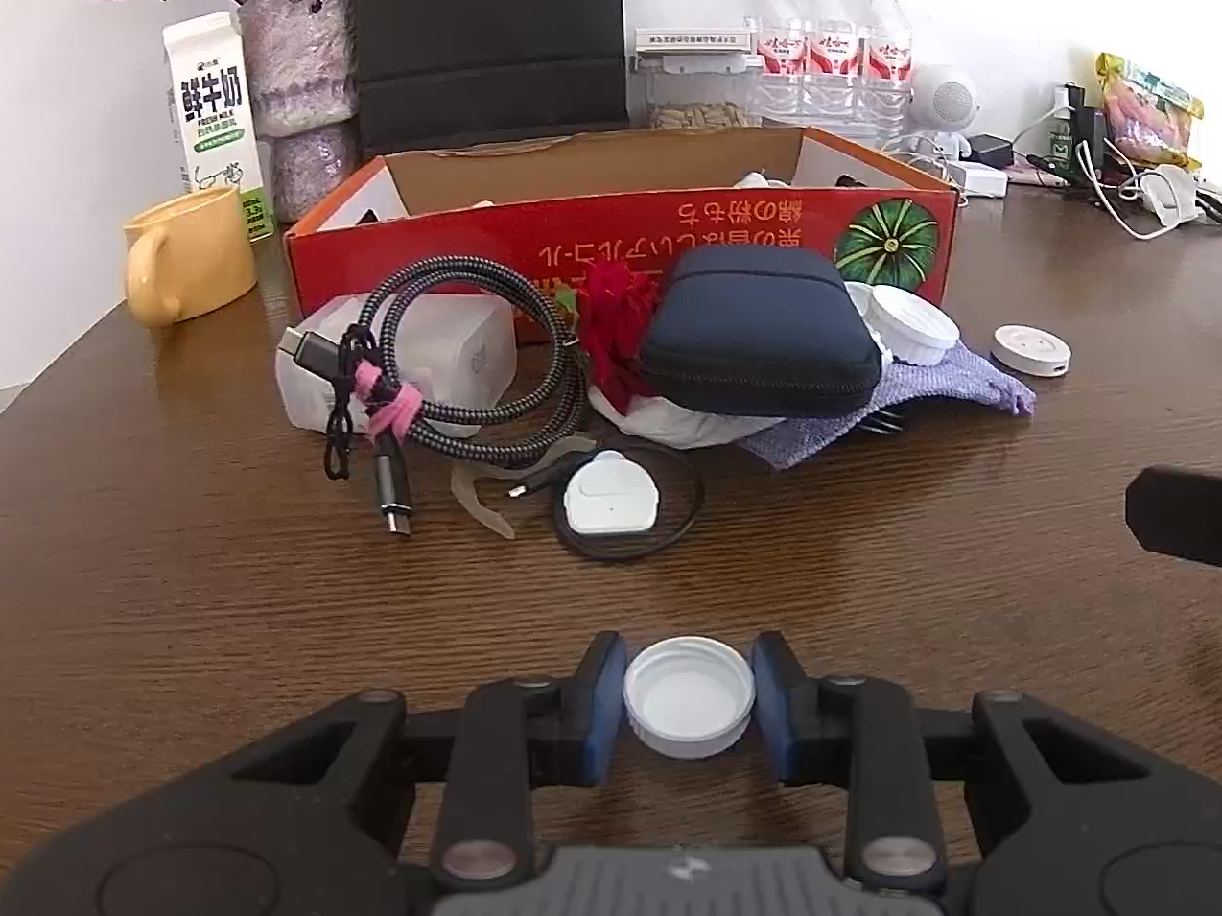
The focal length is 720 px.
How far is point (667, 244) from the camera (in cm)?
31.4
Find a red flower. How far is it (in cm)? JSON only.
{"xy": [618, 302], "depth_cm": 24.4}
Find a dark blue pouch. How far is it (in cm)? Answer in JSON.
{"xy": [756, 328], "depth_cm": 20.7}
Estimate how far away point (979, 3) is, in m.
0.670
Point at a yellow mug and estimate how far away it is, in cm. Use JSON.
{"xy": [186, 246], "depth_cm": 37.4}
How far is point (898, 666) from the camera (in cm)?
17.5
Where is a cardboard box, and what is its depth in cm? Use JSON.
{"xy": [634, 199], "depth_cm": 29.8}
